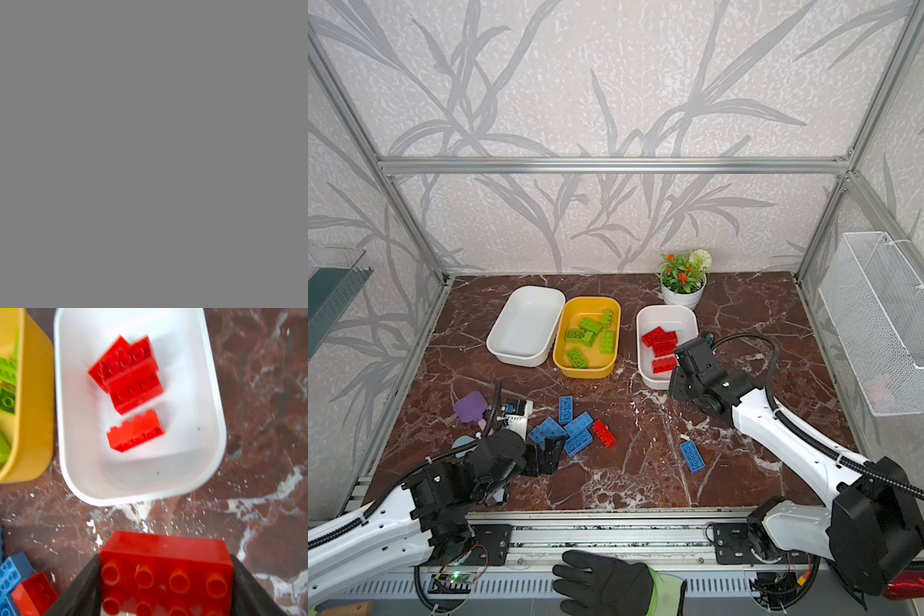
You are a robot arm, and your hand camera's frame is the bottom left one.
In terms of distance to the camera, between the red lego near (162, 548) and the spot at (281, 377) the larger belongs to the spot at (281, 377).
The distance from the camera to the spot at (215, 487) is 0.201 m.
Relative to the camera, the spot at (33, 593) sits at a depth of 0.220 m.
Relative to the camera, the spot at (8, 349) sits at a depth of 0.310 m.
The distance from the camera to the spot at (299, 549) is 0.172 m.
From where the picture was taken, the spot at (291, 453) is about 0.185 m away.
